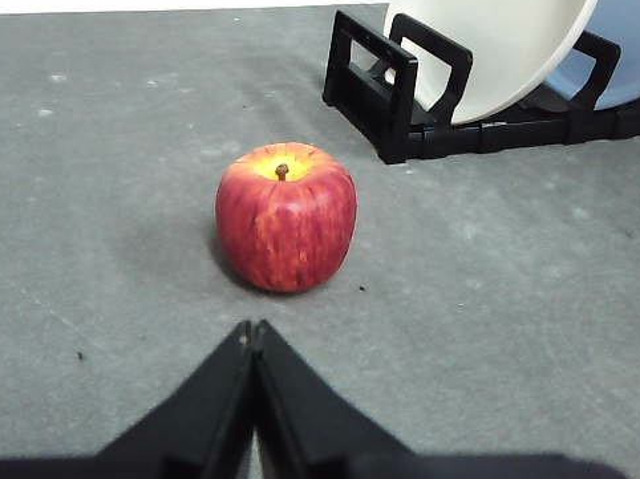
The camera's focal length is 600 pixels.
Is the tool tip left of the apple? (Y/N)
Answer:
Y
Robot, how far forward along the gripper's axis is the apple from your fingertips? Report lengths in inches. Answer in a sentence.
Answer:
Looking down the gripper's axis, the fingertips are behind the apple by 5.7 inches.
